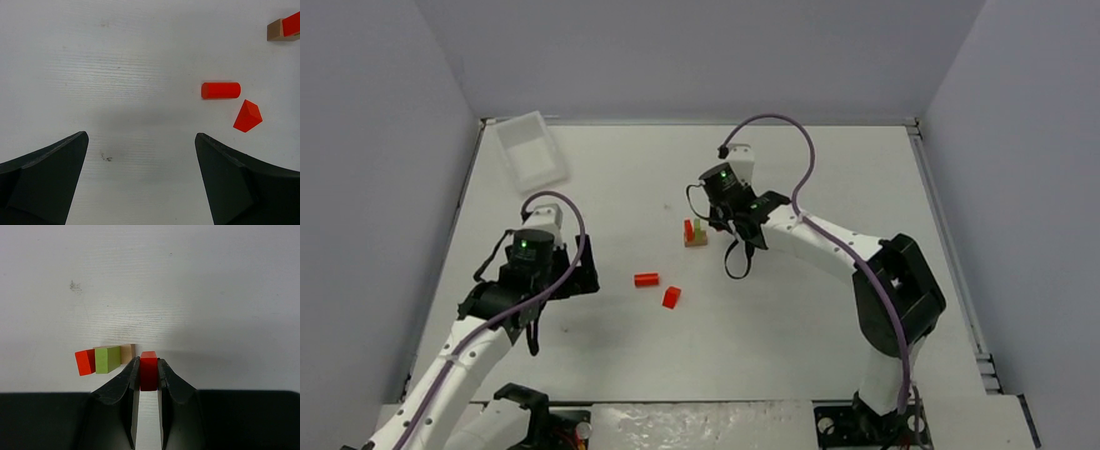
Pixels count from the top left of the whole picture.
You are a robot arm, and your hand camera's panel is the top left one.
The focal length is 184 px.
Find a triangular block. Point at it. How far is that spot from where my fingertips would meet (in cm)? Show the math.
Where the fingertips would meet: at (141, 136), depth ≈ 14.9 cm
Triangular block: at (246, 116), depth ≈ 26.8 cm
Forward = object depth - fingertip depth = 26.8 - 14.9 = 11.9 cm
Right of the fingertips ≈ 15.1 cm
Down from the fingertips ≈ -1.5 cm
Total distance = sqrt(forward^2 + right^2 + down^2) = sqrt(11.9^2 + 15.1^2 + (-1.5)^2) = 19.3 cm
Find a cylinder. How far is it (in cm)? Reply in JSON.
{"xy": [221, 90], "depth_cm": 25.5}
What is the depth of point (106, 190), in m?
0.27
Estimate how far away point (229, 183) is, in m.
0.09
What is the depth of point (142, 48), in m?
0.26
